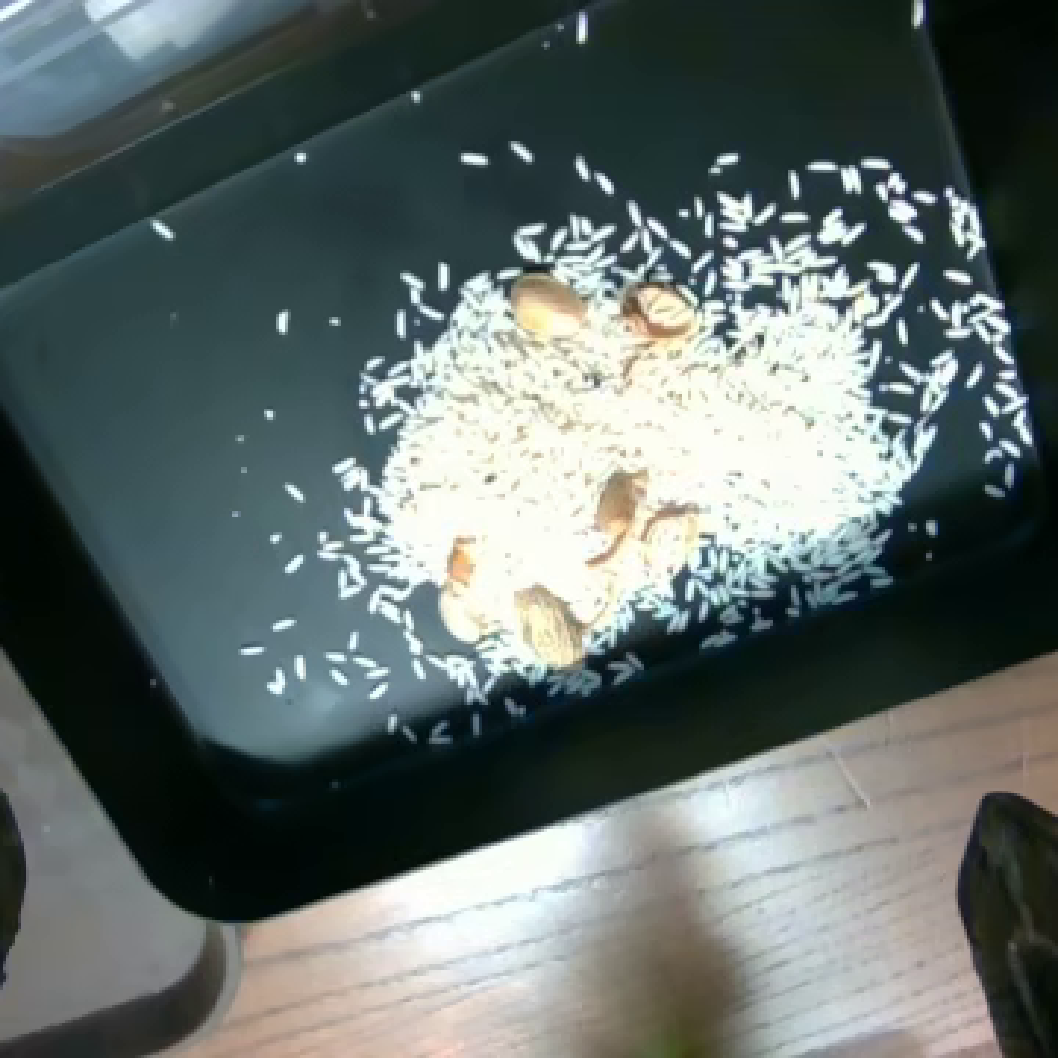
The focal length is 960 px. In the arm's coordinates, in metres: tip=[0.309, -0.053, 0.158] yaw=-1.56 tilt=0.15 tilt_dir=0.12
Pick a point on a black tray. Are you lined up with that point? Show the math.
Black tray: at (66, 357)
Going straight down, the gripper lands at: (491, 485)
Error right in the picture ≈ -0.112 m
Error up in the picture ≈ 0.032 m
Picture right, in the arm's axes = (cos(yaw), sin(yaw)) = (cos(-1.56), sin(-1.56)) = (0.011, -1.000)
Picture up, in the arm's axes = (-sin(yaw), cos(yaw)) = (1.000, 0.011)
Move = error right × picture right + error up × picture up = -0.112 × (0.011, -1.000) + 0.032 × (1.000, 0.011) = (0.031, 0.112) m
Target = tip + move = (0.309, -0.053) + (0.031, 0.112) = (0.340, 0.059) m
Length of the move = √(0.031² + 0.112²) = 0.116 m
Lined up (within 0.02 m)? 0.116 ≥ 0.02, so no
